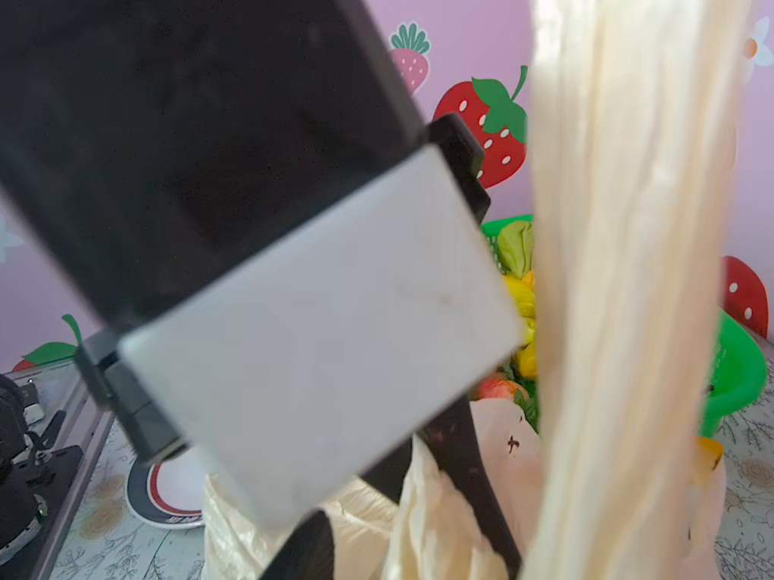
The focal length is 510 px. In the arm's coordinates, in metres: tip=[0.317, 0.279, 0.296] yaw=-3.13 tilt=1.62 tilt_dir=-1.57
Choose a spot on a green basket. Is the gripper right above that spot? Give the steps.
Green basket: at (736, 385)
Spot straight below the gripper: below the picture
Offset right in the picture ≈ 0.209 m
Offset up in the picture ≈ 0.250 m
Picture right, in the arm's axes = (cos(yaw), sin(yaw)) = (cos(-3.13), sin(-3.13)) = (-1.000, -0.012)
Picture up, in the arm's axes = (-sin(yaw), cos(yaw)) = (0.012, -1.000)
Move = offset right · picture right + offset up · picture up = 0.209 · (-1.000, -0.012) + 0.250 · (0.012, -1.000) = (-0.206, -0.253) m
Goal = tip + move = (0.317, 0.279) + (-0.206, -0.253) = (0.111, 0.026) m
Length of the move = √((-0.206)² + (-0.253)²) = 0.326 m
Lined up (within 0.02 m)? 0.326 ≥ 0.02, so no
